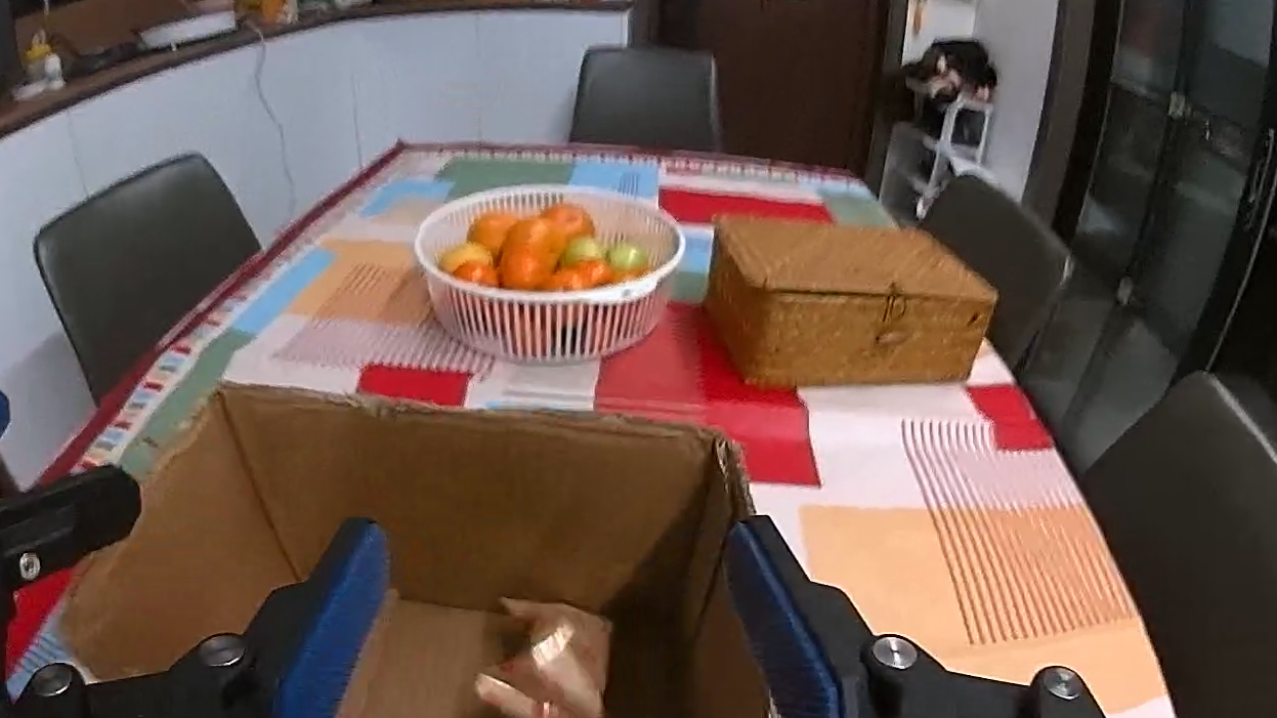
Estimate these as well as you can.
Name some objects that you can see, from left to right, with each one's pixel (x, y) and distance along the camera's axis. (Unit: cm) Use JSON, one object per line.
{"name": "black chair", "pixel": [120, 268], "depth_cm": 73.0}
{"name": "orange fruit", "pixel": [491, 230], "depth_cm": 65.1}
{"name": "orange fruit", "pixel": [520, 267], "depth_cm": 54.0}
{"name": "white plastic basket", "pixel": [535, 328], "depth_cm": 52.2}
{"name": "orange fruit", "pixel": [539, 235], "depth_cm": 61.2}
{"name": "orange fruit", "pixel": [572, 221], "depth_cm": 66.3}
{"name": "green fruit", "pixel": [579, 250], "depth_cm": 59.9}
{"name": "black chair", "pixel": [639, 97], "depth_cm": 157.2}
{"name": "brown wicker box", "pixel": [791, 302], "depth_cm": 47.4}
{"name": "black chair", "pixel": [1028, 266], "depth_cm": 59.4}

